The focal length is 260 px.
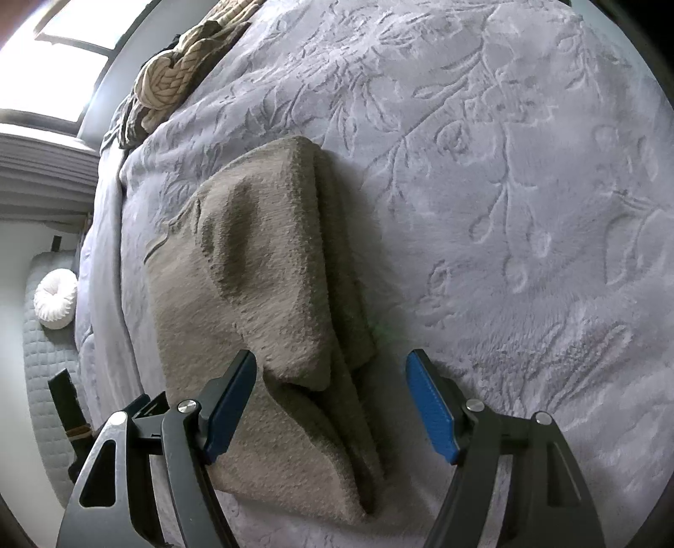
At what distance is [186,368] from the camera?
186mm

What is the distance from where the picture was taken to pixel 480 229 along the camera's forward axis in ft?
0.331

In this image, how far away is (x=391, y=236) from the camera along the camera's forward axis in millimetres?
129

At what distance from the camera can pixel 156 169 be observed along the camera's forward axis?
316mm

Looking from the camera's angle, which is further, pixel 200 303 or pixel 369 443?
pixel 200 303

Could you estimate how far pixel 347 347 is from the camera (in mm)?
134

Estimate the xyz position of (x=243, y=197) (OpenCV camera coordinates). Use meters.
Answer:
(-0.059, -0.061, 0.159)

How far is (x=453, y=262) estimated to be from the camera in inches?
4.29

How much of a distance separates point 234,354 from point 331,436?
84 mm

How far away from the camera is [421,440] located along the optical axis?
110 mm

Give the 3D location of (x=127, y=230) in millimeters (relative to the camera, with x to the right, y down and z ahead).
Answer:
(-447, -126, 427)

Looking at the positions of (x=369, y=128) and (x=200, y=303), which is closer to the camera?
(x=369, y=128)

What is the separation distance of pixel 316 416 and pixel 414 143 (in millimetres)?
154

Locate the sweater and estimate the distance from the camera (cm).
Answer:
(261,270), 15.0 cm

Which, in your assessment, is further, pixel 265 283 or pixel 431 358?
pixel 265 283

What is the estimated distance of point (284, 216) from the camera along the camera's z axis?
0.138 meters

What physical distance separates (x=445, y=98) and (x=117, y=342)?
0.634 m

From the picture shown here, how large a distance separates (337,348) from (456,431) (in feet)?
0.242
